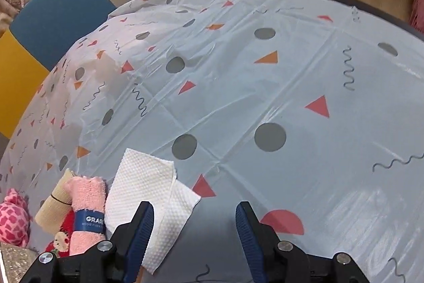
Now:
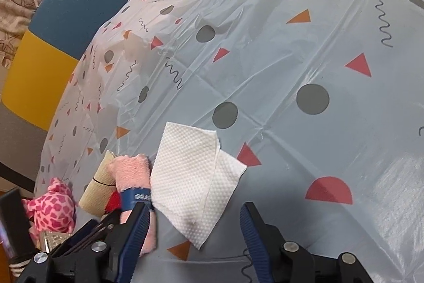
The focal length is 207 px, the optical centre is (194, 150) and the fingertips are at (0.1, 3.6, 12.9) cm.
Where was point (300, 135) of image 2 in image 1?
[255, 170]
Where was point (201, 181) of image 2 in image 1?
[156, 208]
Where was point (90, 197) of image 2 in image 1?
[46, 213]
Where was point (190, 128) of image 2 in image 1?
[149, 157]
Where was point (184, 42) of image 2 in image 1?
[154, 71]
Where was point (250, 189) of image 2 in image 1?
[203, 219]
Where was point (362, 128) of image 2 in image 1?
[316, 166]
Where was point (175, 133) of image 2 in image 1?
[134, 160]
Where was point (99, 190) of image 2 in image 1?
[55, 207]
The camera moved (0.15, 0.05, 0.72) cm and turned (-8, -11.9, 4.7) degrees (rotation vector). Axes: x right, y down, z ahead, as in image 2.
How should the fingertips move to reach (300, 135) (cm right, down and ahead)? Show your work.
Match in image 1: (255, 170)
Lens distortion: too large to triangulate
Depth by eye ≈ 15.6 cm
Right of the camera ≈ 8.8 cm
Down from the camera ≈ -1.3 cm
From the fingertips = (right, down, depth) - fingertips = (8.8, -1.3, 15.6) - (0.1, 3.6, 12.9) = (8.7, -4.9, 2.7) cm
Would the fingertips close on that exact spot? no
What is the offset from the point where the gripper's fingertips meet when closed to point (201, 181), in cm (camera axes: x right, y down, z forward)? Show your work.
Match in image 1: (156, 208)
Lens distortion: small
Corrected for the turn = (156, 208) rotated by (8, 11.9, -4.7) degrees = (203, 178)
Shift in y = 178 - 181 = -3 px, too small to triangulate
Depth by eye ≈ 20.4 cm
Right of the camera = (x - centre x) · depth / focal length = (201 - 194) · 20.4 / 207 = 0.7 cm
Down from the camera = (y - centre y) · depth / focal length = (181 - 150) · 20.4 / 207 = 3.1 cm
From the fingertips = (right, down, depth) - fingertips = (0.7, 3.1, 20.4) - (0.1, 3.6, 12.9) = (0.6, -0.5, 7.5) cm
Would the fingertips close on that exact spot? no
